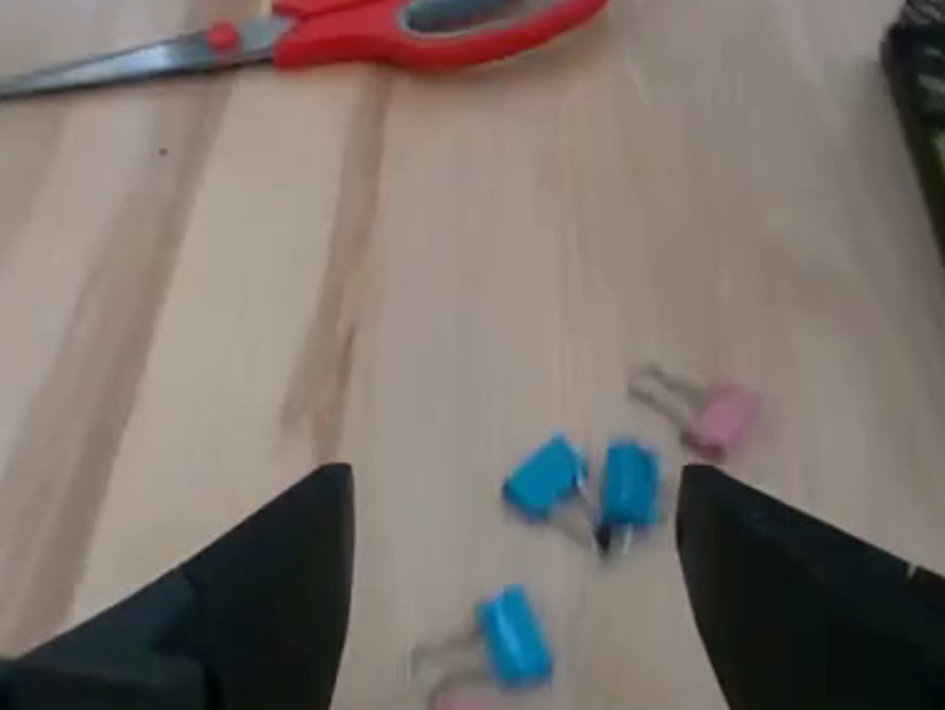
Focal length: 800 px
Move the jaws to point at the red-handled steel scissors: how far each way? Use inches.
It needs 0.7 in to the left and 2.7 in up.
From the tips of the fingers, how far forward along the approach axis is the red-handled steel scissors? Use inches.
Approx. 6.1 in.
